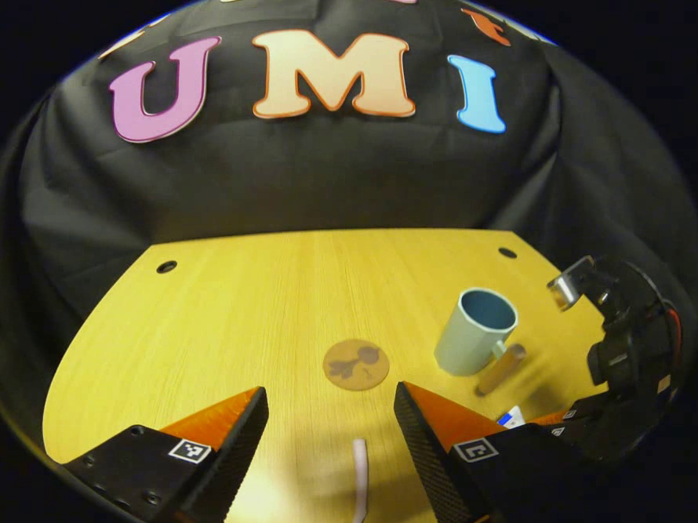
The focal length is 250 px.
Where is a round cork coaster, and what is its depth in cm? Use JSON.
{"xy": [356, 364], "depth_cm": 32.6}
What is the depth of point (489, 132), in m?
0.470
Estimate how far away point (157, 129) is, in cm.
34.9
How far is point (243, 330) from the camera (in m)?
0.370
